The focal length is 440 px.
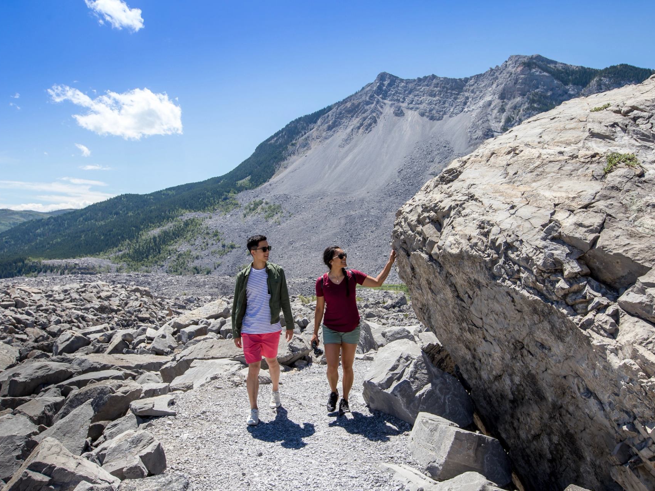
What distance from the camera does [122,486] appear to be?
181 inches

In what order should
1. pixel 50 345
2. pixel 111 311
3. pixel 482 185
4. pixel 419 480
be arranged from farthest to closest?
pixel 111 311, pixel 50 345, pixel 482 185, pixel 419 480

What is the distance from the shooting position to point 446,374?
6.71 meters

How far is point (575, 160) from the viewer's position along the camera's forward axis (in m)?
5.36

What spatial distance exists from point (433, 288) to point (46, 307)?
1781cm

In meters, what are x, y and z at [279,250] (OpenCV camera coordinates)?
(-7.00, 0.78, 64.71)

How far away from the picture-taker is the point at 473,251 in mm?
5403

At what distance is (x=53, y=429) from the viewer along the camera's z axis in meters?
6.75

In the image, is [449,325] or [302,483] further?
[449,325]

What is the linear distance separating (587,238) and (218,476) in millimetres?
4731

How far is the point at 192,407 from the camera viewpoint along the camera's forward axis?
7213 millimetres

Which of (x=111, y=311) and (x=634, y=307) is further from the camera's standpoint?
(x=111, y=311)

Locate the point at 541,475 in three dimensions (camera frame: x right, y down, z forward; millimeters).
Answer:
(2655, 2858, 5349)

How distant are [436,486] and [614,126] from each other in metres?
5.19

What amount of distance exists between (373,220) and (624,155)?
62.0 meters

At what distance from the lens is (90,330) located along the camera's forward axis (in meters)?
15.1

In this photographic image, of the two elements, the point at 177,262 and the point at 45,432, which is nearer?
the point at 45,432

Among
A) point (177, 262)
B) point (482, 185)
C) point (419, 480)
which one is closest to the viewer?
point (419, 480)

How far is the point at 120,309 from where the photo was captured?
2018 cm

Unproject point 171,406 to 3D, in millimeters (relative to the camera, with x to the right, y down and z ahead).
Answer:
(-2575, 2667, 7277)

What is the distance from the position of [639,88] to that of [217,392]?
29.1 ft

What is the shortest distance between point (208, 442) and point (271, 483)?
145 cm

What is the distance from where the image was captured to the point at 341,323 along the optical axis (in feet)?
20.7
